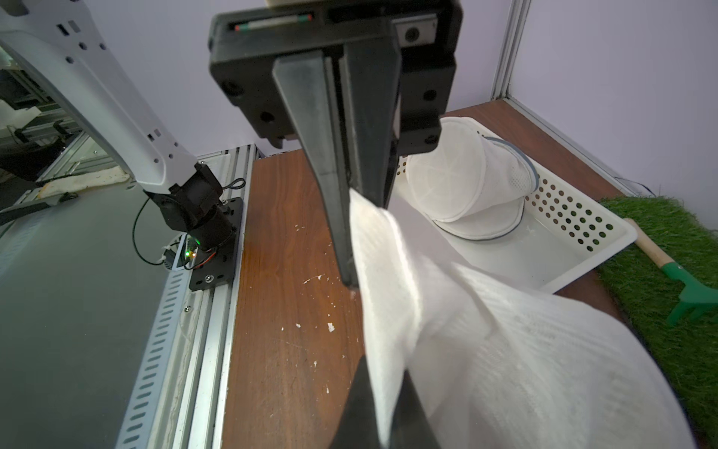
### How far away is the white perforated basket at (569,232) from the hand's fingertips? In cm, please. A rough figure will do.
Measured from the fingertips, the white perforated basket at (569,232) is 42 cm away.

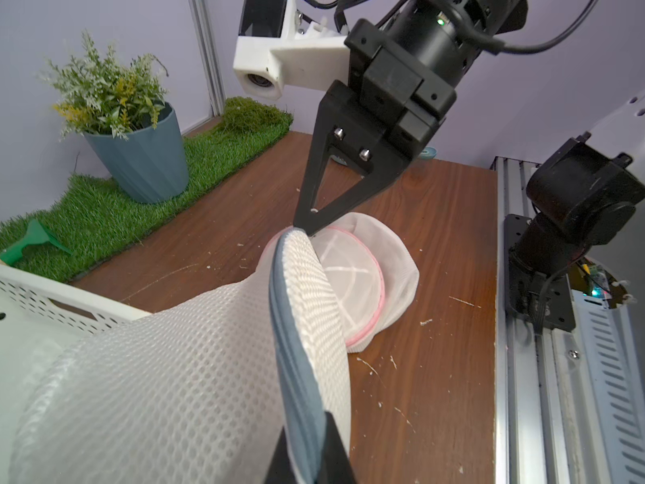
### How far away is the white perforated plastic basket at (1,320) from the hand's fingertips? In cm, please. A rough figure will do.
Measured from the fingertips, the white perforated plastic basket at (1,320) is 42 cm away.

